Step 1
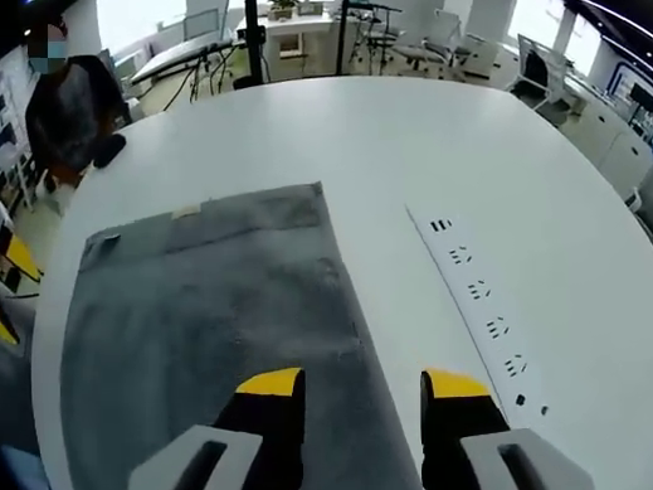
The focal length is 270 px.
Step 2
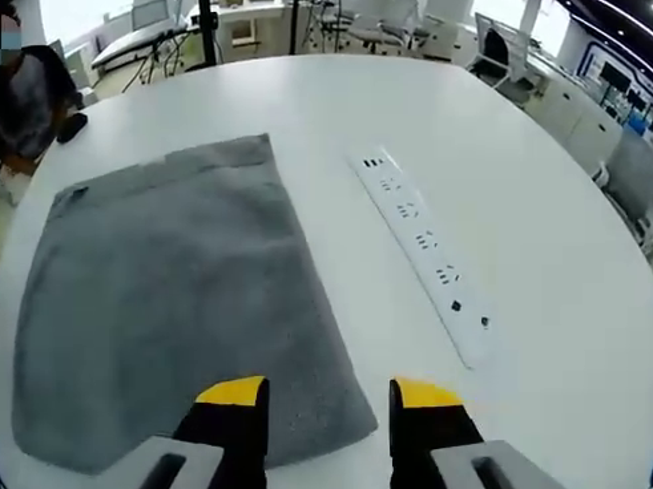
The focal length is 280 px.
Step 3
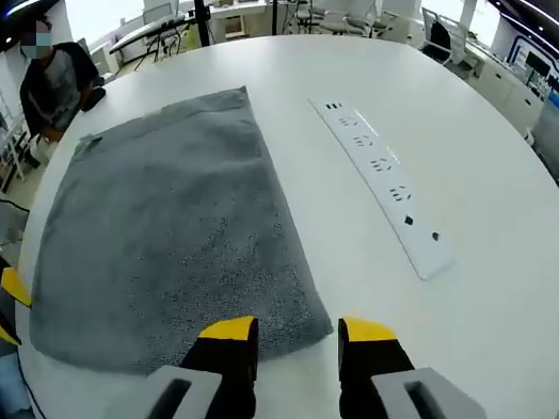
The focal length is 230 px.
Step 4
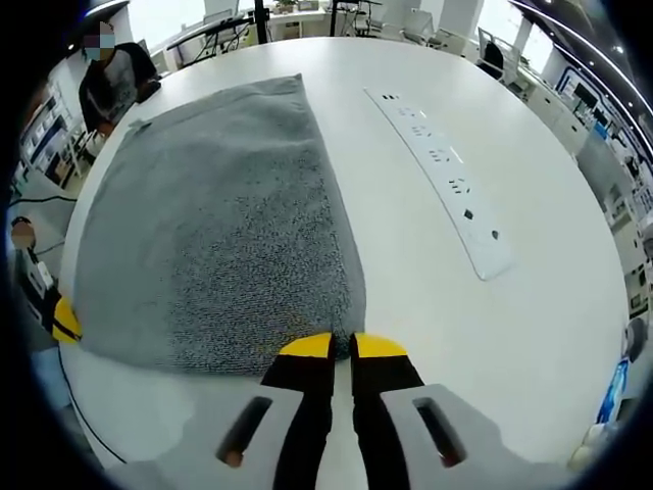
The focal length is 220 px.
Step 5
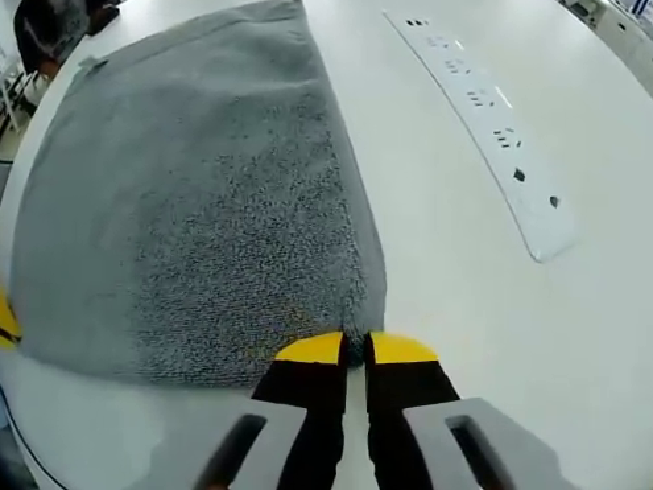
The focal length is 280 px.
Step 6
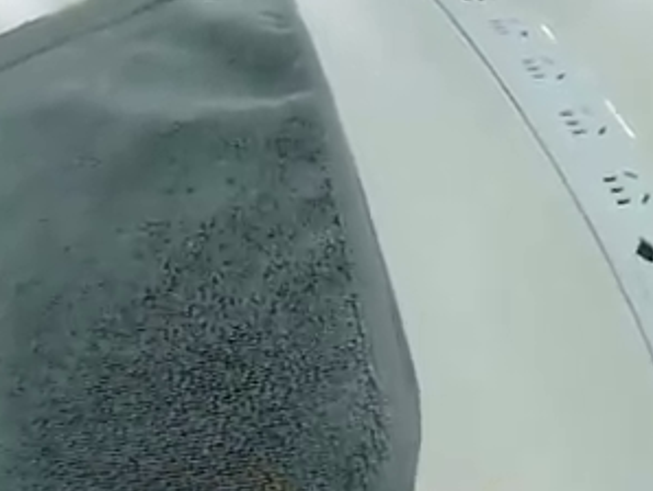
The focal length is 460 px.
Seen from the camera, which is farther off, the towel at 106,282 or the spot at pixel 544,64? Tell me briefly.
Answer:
The spot at pixel 544,64 is farther.
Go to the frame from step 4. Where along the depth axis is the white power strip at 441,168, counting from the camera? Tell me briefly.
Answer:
It's about 19.2 cm away.
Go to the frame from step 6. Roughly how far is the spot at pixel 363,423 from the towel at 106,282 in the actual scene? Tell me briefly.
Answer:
Best guess: 9.9 cm.
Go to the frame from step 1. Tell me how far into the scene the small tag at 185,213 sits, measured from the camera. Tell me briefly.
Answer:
Roughly 28.8 cm from the viewpoint.
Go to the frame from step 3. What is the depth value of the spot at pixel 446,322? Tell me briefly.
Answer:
The camera is 13.7 cm from the spot at pixel 446,322.
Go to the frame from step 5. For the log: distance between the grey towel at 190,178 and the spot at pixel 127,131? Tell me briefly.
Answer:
They're about 9.2 cm apart.
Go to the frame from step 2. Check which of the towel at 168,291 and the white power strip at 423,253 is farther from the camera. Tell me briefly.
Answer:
Probably the white power strip.
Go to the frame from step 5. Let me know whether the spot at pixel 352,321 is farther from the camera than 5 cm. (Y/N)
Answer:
Y
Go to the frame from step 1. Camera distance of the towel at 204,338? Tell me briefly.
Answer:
20.1 cm.
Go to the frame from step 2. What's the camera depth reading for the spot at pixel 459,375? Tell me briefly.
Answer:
About 19.4 cm from the camera.
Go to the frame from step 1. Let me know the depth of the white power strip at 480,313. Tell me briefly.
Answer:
That's 20.9 cm.
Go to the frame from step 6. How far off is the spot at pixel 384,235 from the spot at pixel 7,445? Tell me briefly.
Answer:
About 15.5 cm apart.
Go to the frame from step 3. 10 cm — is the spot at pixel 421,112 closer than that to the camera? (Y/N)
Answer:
N
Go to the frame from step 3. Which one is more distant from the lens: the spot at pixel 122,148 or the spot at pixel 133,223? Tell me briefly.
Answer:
Looks like the spot at pixel 122,148.
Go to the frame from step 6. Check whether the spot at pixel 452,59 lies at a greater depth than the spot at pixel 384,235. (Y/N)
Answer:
Y
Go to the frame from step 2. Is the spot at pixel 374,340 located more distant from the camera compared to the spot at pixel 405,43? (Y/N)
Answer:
N
